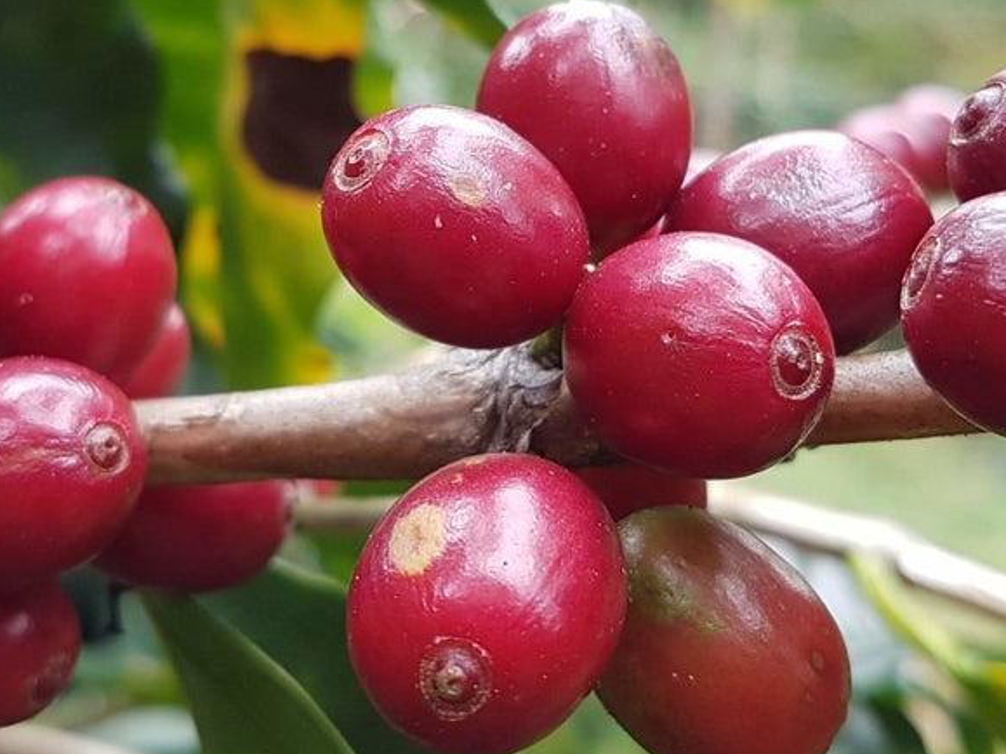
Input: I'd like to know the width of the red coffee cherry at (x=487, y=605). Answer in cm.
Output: 1.3 centimetres.
